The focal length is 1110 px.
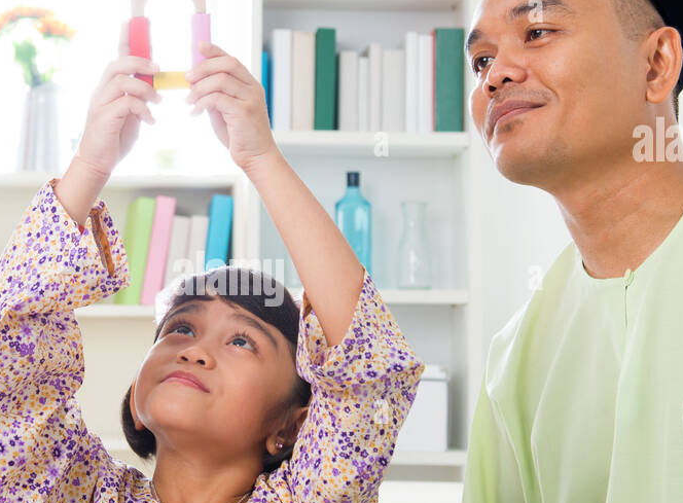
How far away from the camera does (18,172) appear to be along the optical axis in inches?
127

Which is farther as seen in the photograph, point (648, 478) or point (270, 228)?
point (270, 228)

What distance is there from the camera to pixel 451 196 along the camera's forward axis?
11.7 ft

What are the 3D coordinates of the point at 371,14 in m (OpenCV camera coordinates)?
(0.09, -0.74, 3.57)

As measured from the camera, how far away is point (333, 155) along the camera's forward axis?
350 cm

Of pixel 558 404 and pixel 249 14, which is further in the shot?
pixel 249 14

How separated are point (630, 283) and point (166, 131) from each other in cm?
224

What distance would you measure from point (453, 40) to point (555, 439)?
2111 millimetres

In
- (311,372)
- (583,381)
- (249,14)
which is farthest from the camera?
(249,14)

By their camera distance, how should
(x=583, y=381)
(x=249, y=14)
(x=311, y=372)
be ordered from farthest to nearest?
(x=249, y=14) > (x=583, y=381) > (x=311, y=372)

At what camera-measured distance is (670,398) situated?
1.36 metres

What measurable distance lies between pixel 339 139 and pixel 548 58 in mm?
1822

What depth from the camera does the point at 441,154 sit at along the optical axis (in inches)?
138

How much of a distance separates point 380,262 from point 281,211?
225 centimetres

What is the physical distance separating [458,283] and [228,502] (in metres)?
2.18

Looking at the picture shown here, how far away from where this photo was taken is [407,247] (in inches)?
135

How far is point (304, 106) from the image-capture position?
10.9 ft

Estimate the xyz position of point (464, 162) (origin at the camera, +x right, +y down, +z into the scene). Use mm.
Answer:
(362, -264, 3385)

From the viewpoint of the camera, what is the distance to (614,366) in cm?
146

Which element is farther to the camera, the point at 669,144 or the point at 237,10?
the point at 237,10

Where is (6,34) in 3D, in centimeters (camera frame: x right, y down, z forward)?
(-100, -65, 329)

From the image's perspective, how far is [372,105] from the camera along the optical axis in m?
3.40

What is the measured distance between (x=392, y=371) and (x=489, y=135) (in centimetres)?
45
